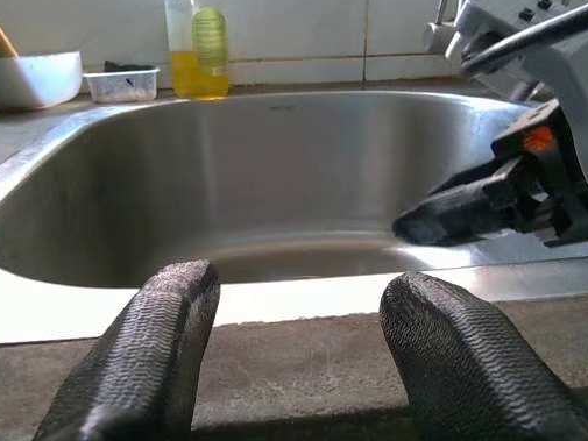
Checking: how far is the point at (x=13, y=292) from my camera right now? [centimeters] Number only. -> 15.5
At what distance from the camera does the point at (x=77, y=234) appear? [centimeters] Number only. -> 35.8
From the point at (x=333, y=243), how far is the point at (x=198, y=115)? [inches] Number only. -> 8.9
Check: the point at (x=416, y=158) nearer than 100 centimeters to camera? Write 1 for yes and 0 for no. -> 1
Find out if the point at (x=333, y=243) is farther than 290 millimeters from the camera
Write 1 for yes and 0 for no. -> 1
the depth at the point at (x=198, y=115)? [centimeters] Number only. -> 54.3
